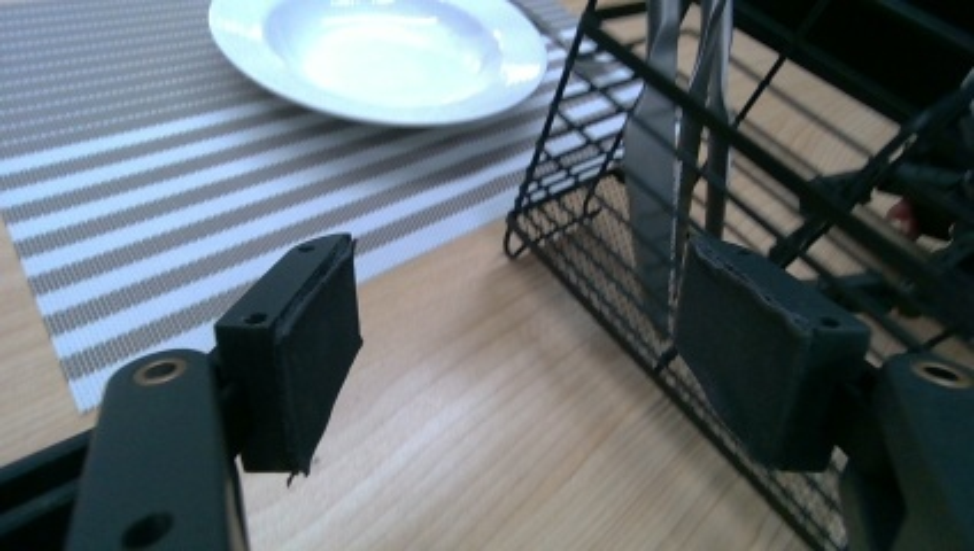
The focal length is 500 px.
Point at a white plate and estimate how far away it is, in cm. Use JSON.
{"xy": [387, 63], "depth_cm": 34.4}
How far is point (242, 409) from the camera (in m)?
0.073
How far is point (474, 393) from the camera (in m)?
0.213
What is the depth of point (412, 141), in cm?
30.8
